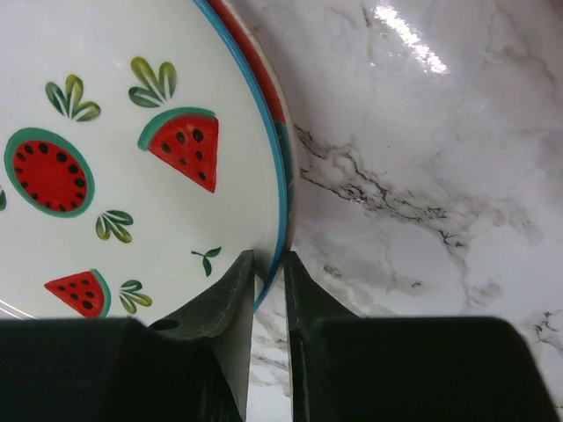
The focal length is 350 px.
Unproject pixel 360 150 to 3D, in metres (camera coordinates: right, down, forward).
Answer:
(0.034, -0.027, 0.152)

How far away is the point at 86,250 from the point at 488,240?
19.6 cm

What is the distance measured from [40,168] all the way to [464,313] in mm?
222

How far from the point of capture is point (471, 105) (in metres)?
0.137

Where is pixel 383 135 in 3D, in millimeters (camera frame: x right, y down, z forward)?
(43, -33, 148)

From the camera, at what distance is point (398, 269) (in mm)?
178

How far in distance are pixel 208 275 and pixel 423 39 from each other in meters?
0.137

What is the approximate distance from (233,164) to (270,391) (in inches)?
6.82

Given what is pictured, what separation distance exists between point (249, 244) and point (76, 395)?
12.7cm

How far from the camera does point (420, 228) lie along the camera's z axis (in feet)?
0.543

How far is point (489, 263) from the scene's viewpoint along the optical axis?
170 millimetres

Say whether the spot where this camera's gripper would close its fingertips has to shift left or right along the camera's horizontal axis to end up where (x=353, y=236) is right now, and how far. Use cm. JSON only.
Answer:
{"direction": "right", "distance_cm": 4.1}

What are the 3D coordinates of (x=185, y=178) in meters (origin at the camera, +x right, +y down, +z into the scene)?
(-0.042, -0.014, 0.146)

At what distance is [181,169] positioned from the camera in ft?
0.472

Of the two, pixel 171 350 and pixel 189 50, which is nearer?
pixel 171 350

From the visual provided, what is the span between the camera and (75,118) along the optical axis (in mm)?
139

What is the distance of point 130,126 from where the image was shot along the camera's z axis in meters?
0.137

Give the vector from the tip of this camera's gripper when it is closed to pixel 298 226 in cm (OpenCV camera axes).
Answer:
(1.3, -1.3, 2.5)

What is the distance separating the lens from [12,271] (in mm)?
182

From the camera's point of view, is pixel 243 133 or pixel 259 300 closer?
pixel 243 133

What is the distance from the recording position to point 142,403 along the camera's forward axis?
4.4cm

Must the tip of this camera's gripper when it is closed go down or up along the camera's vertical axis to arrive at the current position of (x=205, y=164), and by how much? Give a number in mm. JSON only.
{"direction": "up", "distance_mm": 39}

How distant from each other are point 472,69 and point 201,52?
0.103 metres

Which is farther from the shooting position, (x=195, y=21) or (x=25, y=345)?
(x=195, y=21)

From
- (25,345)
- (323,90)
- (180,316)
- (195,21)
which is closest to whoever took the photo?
(25,345)

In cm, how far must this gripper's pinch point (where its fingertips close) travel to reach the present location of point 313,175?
4.3

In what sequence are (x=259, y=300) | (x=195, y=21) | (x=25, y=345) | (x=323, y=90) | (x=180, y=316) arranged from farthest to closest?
(x=259, y=300), (x=323, y=90), (x=195, y=21), (x=180, y=316), (x=25, y=345)
